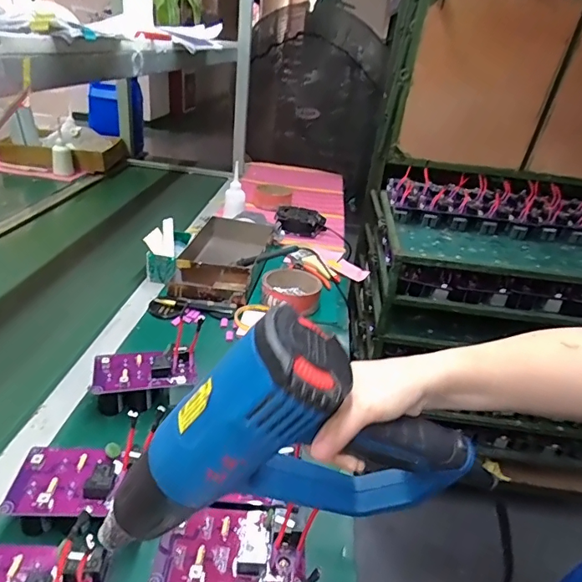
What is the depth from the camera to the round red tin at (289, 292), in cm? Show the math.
Opposite edges: (261, 281), (320, 297)
Actual size parallel to the image plane: about 12.6 cm
Size in the image = sqrt((320 - 261)^2 + (297 - 281)^2) = 61 px
Focal length: about 470 px
Depth = focal length * actual size / size in the image = 470 * 12.6 / 61 = 97.1 cm
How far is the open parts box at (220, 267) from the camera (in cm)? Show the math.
Opposite edges: (235, 219), (207, 301)
Actual size parallel to the image plane: about 19.8 cm
Size in the image = sqrt((235 - 207)^2 + (301 - 219)^2) = 87 px
Depth = focal length * actual size / size in the image = 470 * 19.8 / 87 = 107.0 cm
